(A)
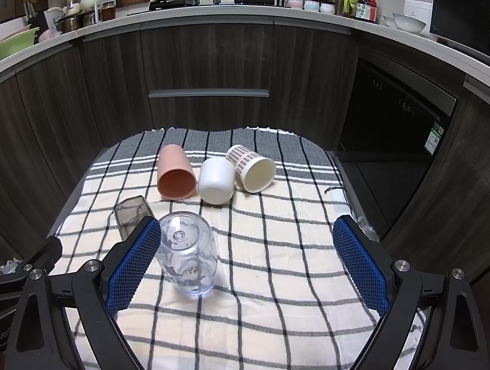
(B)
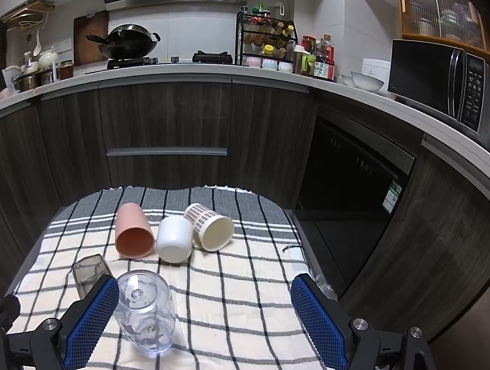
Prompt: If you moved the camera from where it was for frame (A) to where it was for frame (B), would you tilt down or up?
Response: Up.

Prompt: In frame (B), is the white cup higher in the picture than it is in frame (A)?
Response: No.

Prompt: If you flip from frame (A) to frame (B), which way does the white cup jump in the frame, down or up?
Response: Down.

